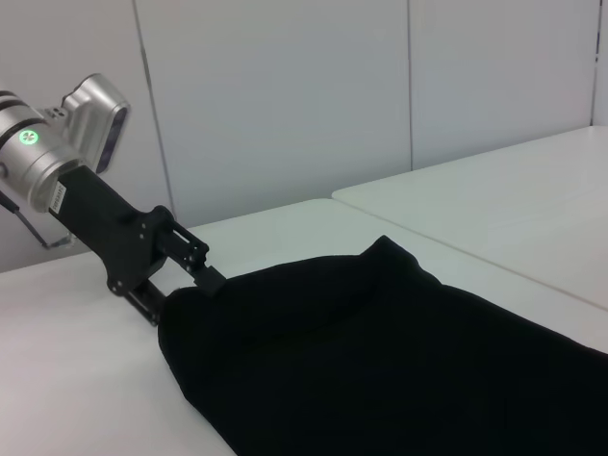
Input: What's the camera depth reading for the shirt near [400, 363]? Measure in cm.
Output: 41.2 cm.
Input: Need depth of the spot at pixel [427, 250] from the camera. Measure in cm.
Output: 62.3 cm.
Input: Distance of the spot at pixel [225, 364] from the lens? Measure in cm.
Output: 43.4 cm.
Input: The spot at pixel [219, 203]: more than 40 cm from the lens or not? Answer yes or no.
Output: Yes.
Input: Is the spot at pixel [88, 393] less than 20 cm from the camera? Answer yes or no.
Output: No.
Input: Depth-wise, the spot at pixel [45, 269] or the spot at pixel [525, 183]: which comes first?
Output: The spot at pixel [45, 269].
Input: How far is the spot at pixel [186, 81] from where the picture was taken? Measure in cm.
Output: 78.6 cm.
